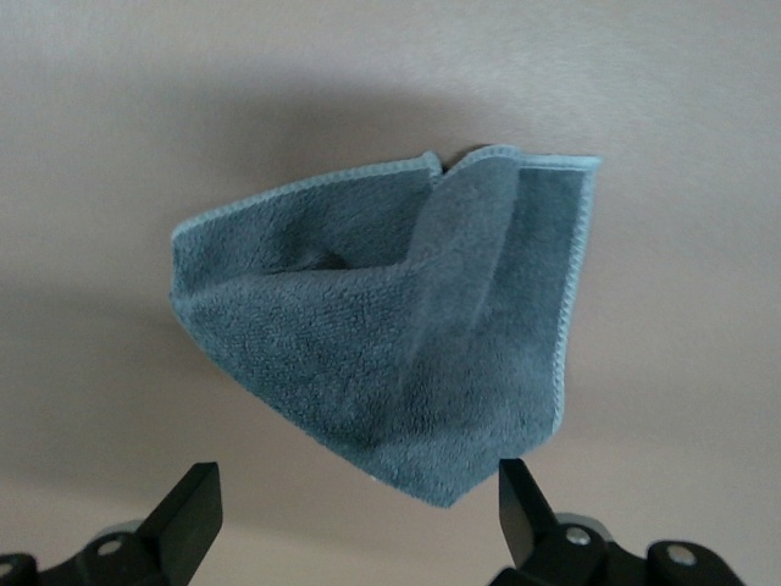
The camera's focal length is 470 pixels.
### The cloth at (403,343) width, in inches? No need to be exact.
5 in

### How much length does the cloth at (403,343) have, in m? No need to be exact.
0.18 m

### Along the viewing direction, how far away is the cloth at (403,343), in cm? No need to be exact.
18 cm

